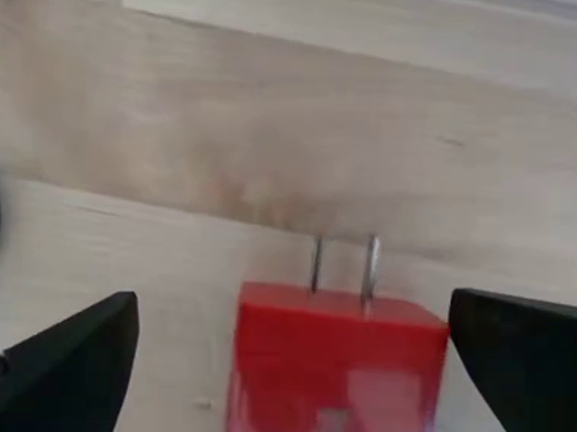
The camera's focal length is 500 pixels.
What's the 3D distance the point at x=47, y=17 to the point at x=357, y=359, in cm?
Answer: Around 11.0 centimeters, point to point.
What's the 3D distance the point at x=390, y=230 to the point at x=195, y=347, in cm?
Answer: Around 5.9 centimeters, point to point.
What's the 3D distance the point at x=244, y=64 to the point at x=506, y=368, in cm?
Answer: Around 9.0 centimeters, point to point.
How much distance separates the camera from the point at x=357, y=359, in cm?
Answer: 10.1 centimeters from the camera.
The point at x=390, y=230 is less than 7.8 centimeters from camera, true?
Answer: Nope
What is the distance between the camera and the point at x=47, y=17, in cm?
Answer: 12.1 centimeters, roughly.
